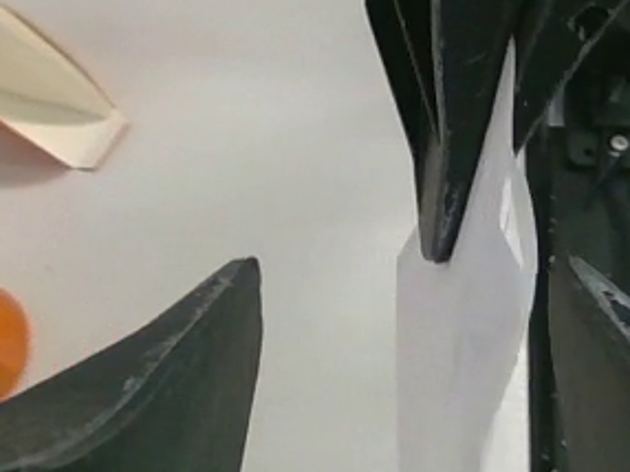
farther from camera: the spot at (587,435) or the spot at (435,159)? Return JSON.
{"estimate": "spot at (435,159)"}

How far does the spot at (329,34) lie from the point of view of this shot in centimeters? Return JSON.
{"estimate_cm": 63.6}

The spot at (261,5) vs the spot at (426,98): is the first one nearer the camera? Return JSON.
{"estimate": false}

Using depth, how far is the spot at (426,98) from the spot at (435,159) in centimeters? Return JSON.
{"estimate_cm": 1.6}

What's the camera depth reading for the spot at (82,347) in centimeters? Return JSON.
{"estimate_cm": 56.8}

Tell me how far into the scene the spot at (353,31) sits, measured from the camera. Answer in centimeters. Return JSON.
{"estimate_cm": 63.5}

